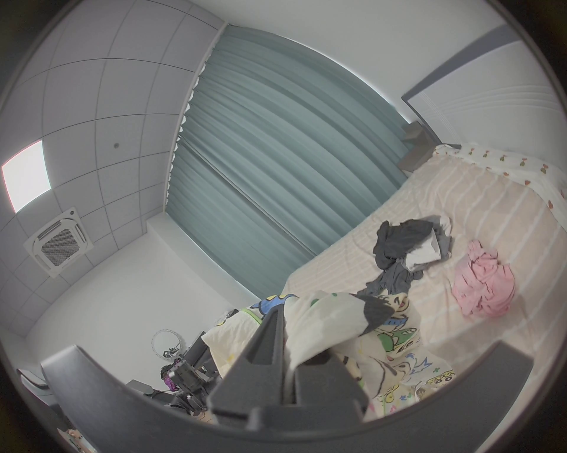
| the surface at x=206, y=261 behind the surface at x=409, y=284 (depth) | 2.22 m. |
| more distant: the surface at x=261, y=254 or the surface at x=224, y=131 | The surface at x=261, y=254. |
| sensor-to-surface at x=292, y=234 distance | 1.86 m. |
